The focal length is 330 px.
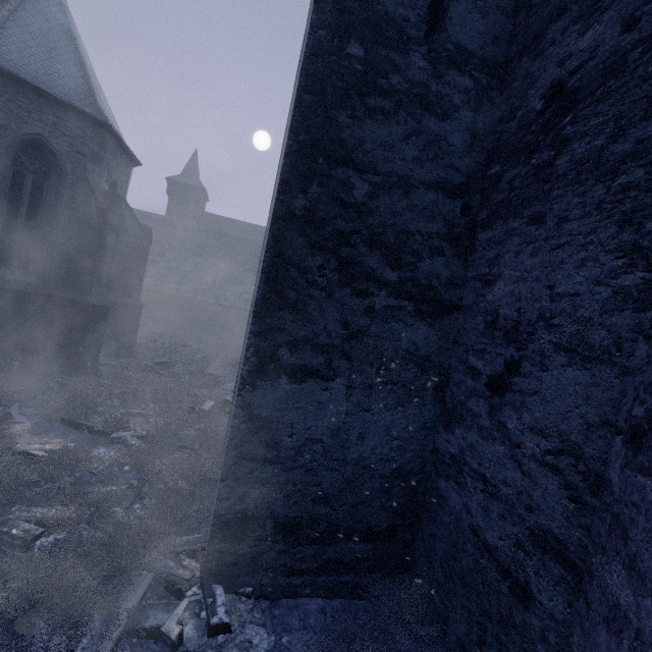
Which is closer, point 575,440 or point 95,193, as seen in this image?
point 575,440

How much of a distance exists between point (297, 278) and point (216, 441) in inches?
202

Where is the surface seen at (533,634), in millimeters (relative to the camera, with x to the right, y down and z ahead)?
(1548, 2301, 2434)

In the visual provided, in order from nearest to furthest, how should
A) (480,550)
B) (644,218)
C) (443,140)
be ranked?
(644,218) → (480,550) → (443,140)

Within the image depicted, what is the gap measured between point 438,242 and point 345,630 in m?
4.15

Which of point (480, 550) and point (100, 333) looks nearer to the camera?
point (480, 550)

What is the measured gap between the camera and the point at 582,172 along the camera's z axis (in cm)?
277

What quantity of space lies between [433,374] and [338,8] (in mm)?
4196

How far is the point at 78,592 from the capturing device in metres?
2.84

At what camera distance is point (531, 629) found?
246 centimetres

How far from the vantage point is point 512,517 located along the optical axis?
278cm

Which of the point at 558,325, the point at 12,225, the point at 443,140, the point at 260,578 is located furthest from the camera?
the point at 12,225

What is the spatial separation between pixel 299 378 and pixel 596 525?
2.62 metres

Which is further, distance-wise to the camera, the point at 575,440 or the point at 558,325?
the point at 558,325

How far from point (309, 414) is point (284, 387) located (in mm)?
410

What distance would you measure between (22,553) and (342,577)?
133 inches

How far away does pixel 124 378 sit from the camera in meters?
10.0

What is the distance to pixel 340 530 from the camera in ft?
12.3

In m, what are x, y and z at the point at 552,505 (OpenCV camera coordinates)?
(1.72, 1.36, 2.47)

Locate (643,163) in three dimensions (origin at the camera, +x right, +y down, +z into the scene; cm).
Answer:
(225, -115, 232)

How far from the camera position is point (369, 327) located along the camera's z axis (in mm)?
3736

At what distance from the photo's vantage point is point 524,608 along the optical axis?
254cm

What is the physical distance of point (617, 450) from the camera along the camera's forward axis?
208cm
